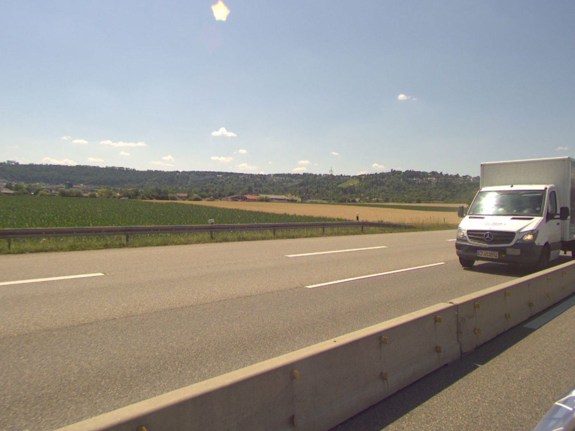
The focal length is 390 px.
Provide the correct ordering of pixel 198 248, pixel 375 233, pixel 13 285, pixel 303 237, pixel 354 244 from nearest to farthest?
pixel 13 285
pixel 198 248
pixel 354 244
pixel 303 237
pixel 375 233

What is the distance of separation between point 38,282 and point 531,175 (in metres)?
13.1

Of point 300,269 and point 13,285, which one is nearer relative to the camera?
point 13,285

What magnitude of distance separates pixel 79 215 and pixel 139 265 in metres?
38.7

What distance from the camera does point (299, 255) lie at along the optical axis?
12.7 m

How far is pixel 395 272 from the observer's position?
970cm

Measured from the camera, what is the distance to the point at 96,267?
370 inches

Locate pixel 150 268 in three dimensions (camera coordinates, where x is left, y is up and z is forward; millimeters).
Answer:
(3352, -1256, 9386)

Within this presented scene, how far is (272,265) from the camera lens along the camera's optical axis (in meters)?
10.3

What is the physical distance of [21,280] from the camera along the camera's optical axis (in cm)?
752

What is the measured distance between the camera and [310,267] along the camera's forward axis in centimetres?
1036

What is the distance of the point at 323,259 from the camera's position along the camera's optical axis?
39.5 ft

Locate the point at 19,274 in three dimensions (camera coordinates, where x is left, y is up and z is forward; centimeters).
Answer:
(581, -124, 807)

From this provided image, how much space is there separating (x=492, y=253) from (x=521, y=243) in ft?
2.14

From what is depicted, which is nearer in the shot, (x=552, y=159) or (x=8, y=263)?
(x=8, y=263)

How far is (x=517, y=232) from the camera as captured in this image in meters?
10.2

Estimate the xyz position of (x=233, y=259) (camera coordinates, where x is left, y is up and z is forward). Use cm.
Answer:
(160, -125, 1158)

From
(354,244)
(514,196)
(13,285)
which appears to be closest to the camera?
(13,285)

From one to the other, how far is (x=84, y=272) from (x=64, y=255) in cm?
361

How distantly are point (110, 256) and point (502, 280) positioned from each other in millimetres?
10220

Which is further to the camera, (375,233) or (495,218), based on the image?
(375,233)

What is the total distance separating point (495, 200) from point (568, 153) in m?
2.11

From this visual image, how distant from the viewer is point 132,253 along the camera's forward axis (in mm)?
12267
